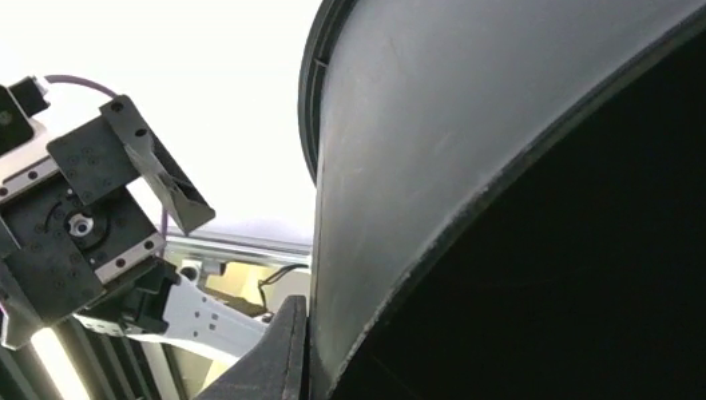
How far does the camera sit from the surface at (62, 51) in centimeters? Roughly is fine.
74 cm.

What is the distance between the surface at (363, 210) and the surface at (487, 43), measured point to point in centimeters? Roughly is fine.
3 cm.

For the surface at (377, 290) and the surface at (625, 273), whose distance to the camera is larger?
The surface at (625, 273).

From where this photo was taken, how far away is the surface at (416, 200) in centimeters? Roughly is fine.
8 cm.

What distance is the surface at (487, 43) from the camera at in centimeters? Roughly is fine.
8 cm.

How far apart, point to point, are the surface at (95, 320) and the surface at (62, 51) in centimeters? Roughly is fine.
45 cm.

